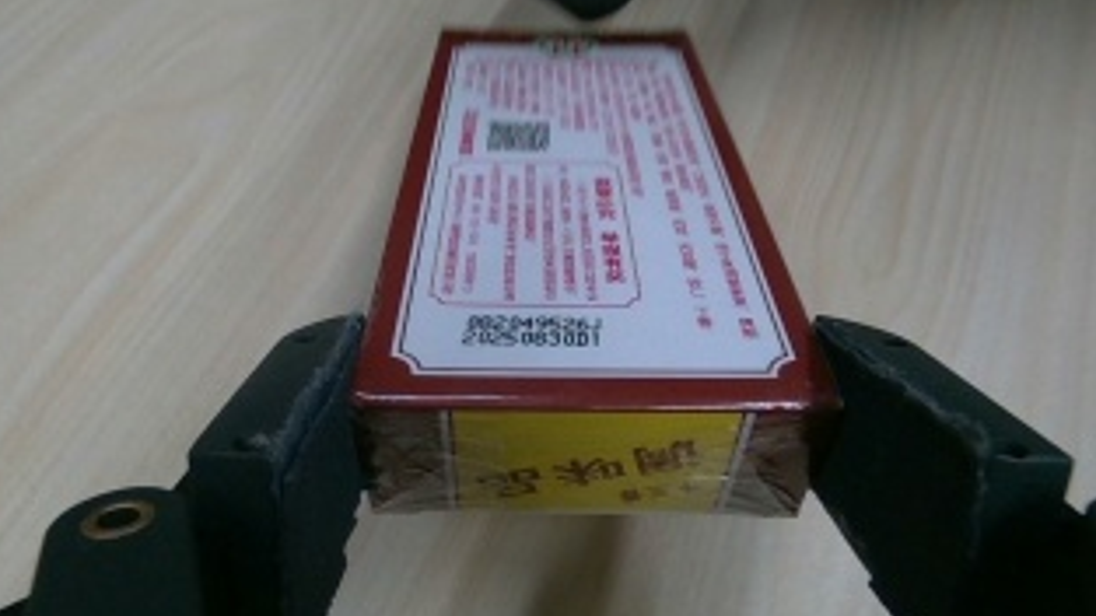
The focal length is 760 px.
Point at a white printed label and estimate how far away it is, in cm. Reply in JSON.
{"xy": [586, 278], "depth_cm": 8.9}
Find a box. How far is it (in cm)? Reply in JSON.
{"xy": [597, 379], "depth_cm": 7.8}
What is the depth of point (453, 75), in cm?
15.6
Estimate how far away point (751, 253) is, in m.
0.09
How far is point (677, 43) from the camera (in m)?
0.17
